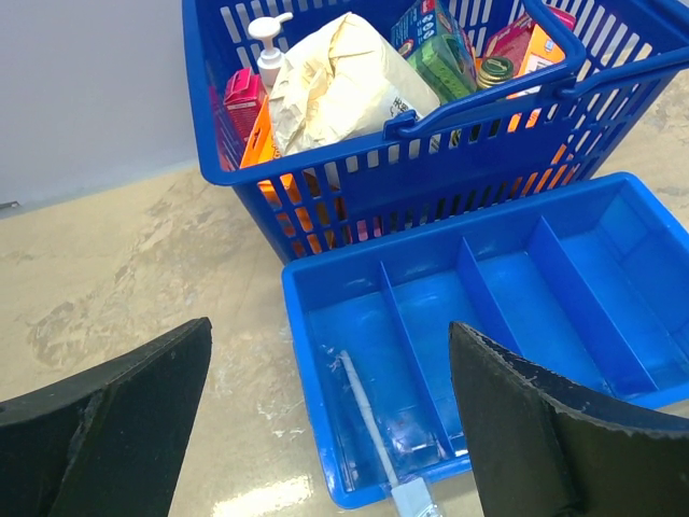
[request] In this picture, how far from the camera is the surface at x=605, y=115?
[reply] The surface at x=605, y=115 sits about 13.5 inches away.
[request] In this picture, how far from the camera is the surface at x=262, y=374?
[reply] The surface at x=262, y=374 sits about 16.1 inches away.
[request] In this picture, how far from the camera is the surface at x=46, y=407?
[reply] The surface at x=46, y=407 sits about 2.9 inches away.
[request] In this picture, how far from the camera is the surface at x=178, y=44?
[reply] The surface at x=178, y=44 sits about 18.7 inches away.
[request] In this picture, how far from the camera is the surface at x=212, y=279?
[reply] The surface at x=212, y=279 sits about 18.6 inches away.
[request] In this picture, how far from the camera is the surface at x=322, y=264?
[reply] The surface at x=322, y=264 sits about 14.7 inches away.
